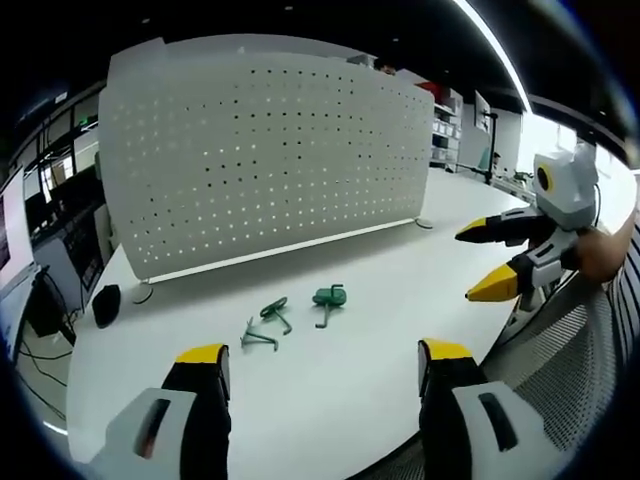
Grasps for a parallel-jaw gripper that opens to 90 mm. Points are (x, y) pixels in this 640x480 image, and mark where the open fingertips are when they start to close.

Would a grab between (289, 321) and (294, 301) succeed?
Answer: No

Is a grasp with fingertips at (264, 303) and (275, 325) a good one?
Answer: Yes

